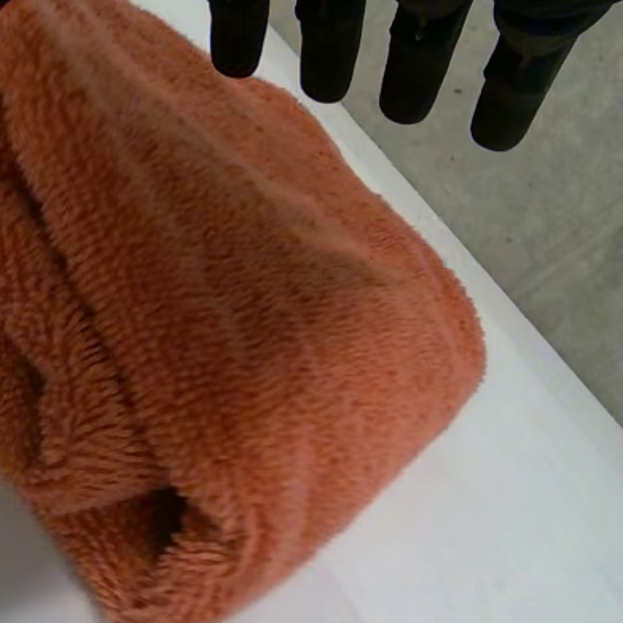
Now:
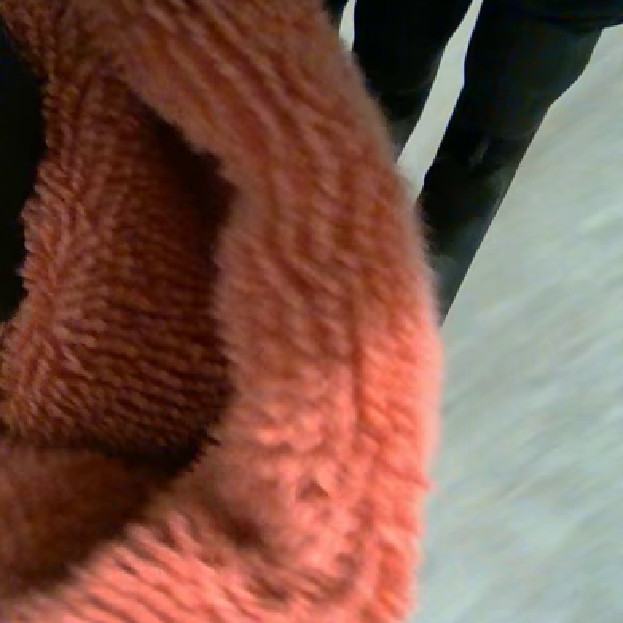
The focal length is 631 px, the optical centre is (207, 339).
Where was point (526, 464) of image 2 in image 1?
out of view
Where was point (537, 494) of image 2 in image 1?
out of view
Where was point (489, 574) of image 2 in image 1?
out of view
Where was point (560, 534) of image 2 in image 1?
out of view
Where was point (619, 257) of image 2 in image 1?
out of view
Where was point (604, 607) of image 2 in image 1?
out of view
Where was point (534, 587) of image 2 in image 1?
out of view
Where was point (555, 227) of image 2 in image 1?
out of view
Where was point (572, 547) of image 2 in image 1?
out of view
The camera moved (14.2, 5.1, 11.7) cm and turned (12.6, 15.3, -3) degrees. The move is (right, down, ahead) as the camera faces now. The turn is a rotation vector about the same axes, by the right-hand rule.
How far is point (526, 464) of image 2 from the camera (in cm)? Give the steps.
In image 1: out of view, so can't triangulate
Depth: about 46.7 cm
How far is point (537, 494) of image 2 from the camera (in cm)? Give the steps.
In image 1: out of view, so can't triangulate
Depth: about 46.0 cm
